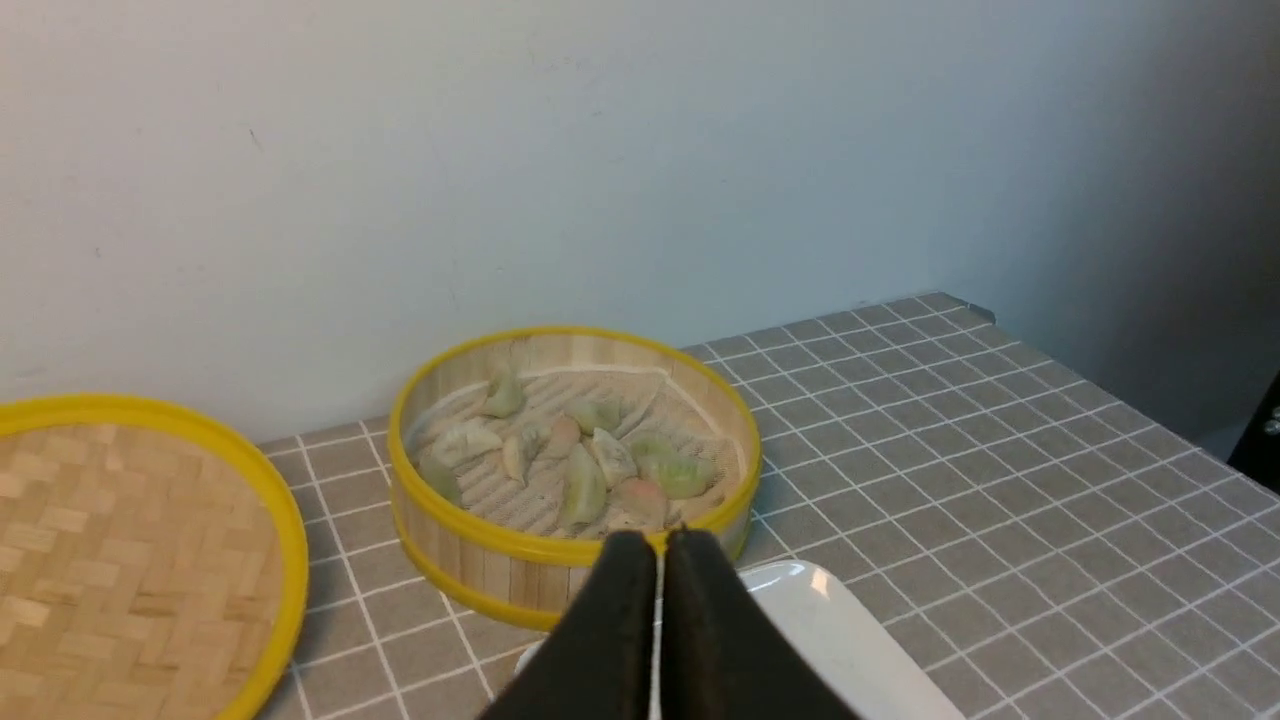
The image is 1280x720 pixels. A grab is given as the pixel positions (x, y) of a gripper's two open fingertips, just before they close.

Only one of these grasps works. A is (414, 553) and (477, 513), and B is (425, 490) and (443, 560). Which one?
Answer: A

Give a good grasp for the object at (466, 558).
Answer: [[407, 555], [497, 519]]

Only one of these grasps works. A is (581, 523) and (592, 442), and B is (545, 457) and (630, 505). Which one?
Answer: B

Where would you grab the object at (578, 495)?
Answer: [[551, 463], [622, 501]]

